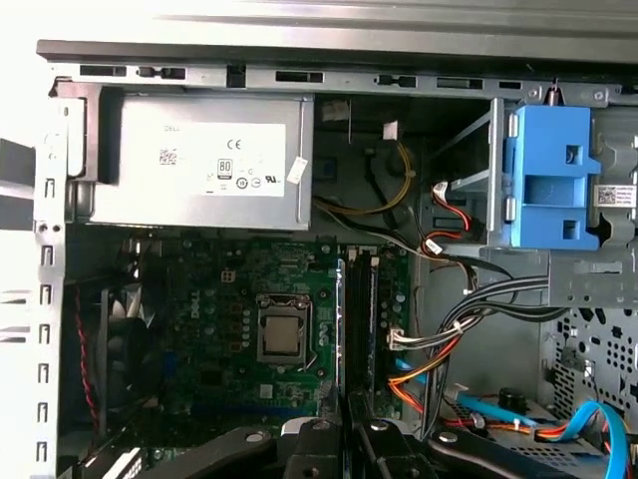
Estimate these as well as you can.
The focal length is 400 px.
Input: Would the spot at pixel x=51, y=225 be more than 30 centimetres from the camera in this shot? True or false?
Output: false
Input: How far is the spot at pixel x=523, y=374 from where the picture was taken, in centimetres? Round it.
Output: The range from the camera to the spot at pixel x=523, y=374 is 40 centimetres.
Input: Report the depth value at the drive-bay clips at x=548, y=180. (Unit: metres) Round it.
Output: From the viewpoint of this photo, the drive-bay clips at x=548, y=180 is 0.23 metres away.
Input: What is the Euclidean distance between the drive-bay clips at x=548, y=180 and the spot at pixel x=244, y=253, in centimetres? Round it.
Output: As the crow flies, the drive-bay clips at x=548, y=180 to the spot at pixel x=244, y=253 is 26 centimetres.
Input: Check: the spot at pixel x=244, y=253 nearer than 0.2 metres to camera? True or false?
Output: false
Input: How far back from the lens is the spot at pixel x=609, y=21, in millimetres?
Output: Relative to the camera, the spot at pixel x=609, y=21 sits at a depth of 221 millimetres.
